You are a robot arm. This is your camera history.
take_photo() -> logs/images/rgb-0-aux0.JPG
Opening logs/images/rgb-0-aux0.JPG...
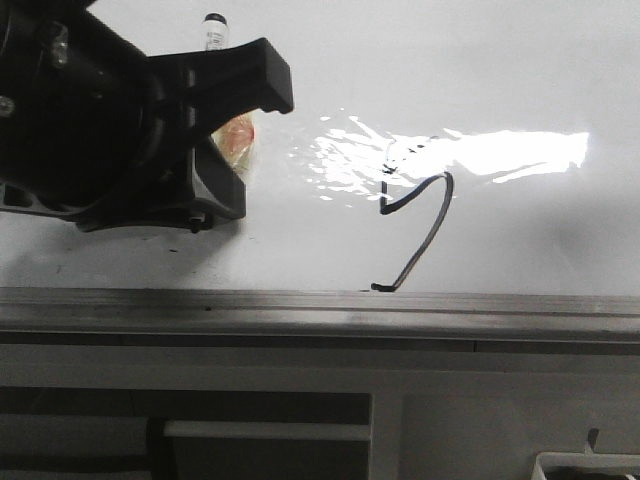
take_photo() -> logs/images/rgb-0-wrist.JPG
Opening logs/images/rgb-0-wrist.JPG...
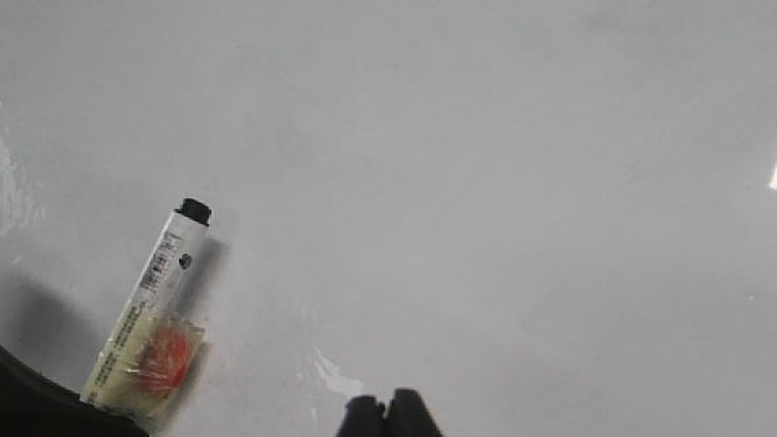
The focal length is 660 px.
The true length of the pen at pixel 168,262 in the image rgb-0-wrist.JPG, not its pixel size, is 96 mm.
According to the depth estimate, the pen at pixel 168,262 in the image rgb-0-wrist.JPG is 296 mm from the camera.
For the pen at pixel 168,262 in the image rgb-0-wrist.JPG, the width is 17 mm.
